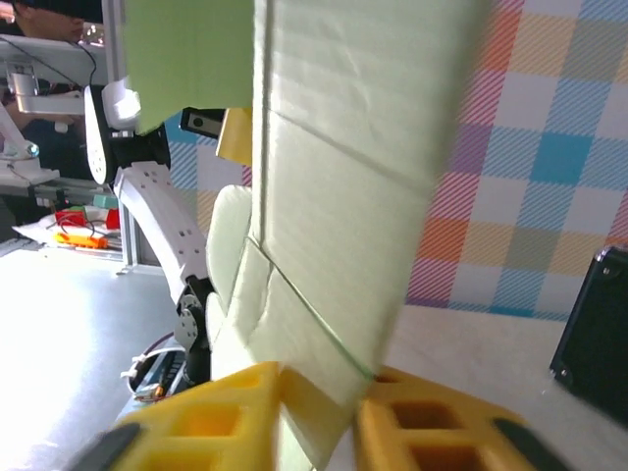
1. Between the surface at (211, 405) and the surface at (57, 240), which is nearer the lens? Answer in a sentence.
Of the surface at (57, 240) and the surface at (211, 405), the shallower in depth is the surface at (211, 405).
2. Between the surface at (347, 325) and the surface at (522, 172), which is nearer the lens? Answer in a sentence.
Of the surface at (522, 172) and the surface at (347, 325), the shallower in depth is the surface at (347, 325).
3. Between the surface at (508, 438) and the surface at (564, 363), which is nearer the lens? Answer in a sentence.
Of the surface at (564, 363) and the surface at (508, 438), the shallower in depth is the surface at (508, 438).
4. From the camera, how far is the surface at (416, 356)? Answer in a sentence.
The surface at (416, 356) has a depth from the camera of 0.586 m.
5. What is the distance between the surface at (522, 172) and the surface at (416, 356), measured point to point? Answer in a sentence.
Between the surface at (522, 172) and the surface at (416, 356), the distance is 0.384 m.
